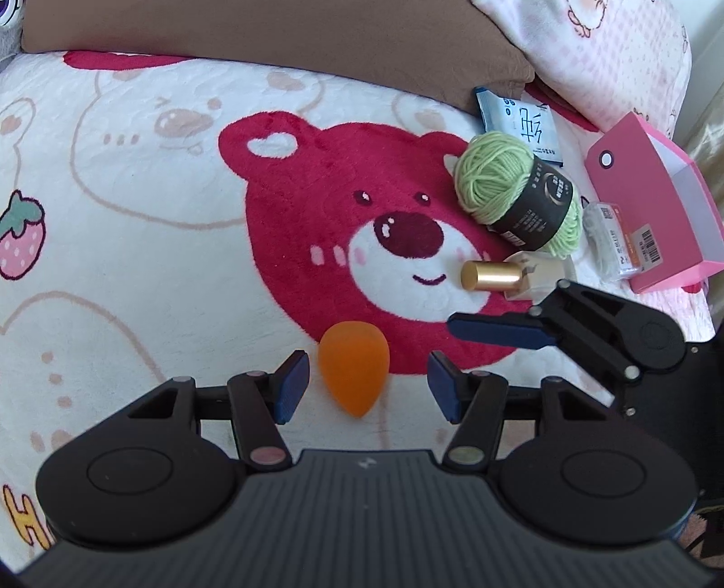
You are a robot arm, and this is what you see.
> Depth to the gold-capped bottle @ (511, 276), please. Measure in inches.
9.5 in
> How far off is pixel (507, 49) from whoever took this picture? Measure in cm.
27.7 cm
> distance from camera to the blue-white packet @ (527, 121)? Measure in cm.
31.3 cm
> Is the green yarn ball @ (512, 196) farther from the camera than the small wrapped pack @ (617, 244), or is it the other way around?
the small wrapped pack
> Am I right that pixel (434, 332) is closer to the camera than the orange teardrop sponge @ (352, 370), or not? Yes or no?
no
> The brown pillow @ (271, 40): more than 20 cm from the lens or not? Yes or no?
yes
